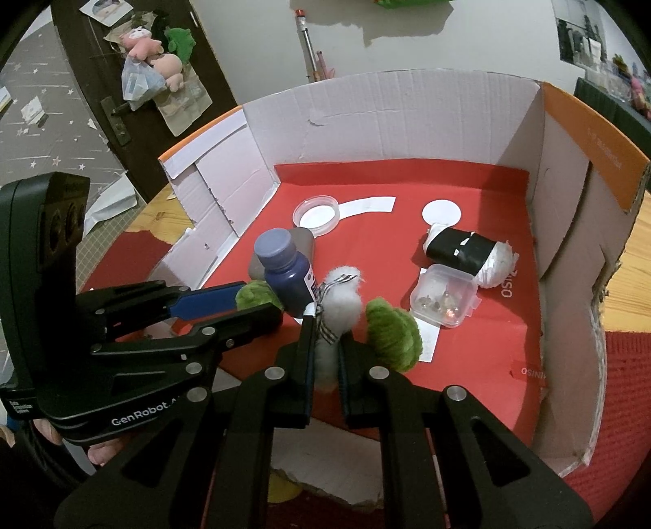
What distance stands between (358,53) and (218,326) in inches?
47.93

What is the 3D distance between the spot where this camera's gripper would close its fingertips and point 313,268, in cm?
6.6

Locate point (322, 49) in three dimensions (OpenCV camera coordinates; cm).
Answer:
(-0.8, -98.6, 87.0)

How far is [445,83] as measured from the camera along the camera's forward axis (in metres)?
0.14

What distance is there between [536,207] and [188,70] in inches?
58.65

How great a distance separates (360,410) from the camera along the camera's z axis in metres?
0.07

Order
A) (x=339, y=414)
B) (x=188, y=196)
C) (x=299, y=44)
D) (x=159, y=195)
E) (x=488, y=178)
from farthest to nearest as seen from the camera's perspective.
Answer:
1. (x=299, y=44)
2. (x=159, y=195)
3. (x=188, y=196)
4. (x=488, y=178)
5. (x=339, y=414)

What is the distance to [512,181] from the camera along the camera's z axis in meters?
0.16

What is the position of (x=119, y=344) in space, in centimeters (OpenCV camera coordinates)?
(-9.5, 3.9, 8.3)

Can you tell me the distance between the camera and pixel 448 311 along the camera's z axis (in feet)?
0.40

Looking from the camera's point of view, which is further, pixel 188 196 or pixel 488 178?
pixel 188 196

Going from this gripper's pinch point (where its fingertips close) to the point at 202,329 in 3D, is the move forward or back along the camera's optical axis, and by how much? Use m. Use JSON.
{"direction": "back", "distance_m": 0.020}

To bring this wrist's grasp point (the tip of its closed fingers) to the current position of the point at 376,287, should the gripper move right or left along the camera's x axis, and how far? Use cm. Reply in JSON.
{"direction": "right", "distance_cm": 3.4}

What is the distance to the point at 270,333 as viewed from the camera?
0.16 m

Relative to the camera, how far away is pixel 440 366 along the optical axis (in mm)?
112

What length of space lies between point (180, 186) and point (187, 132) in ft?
3.99

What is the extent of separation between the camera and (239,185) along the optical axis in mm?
238

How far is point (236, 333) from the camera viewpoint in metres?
0.12

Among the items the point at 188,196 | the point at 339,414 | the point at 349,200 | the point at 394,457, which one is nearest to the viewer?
the point at 394,457

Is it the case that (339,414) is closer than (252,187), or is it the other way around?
(339,414)

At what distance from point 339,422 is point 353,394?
0.05 m

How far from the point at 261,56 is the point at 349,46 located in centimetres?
49.5

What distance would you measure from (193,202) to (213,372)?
15.9 cm

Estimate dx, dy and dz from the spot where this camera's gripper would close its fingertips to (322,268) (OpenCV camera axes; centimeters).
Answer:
(-0.2, -3.0, 5.6)

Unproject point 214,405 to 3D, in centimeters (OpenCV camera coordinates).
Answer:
(-3.5, 4.6, 6.4)

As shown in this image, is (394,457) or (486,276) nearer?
(394,457)

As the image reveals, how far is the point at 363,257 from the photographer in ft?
0.59
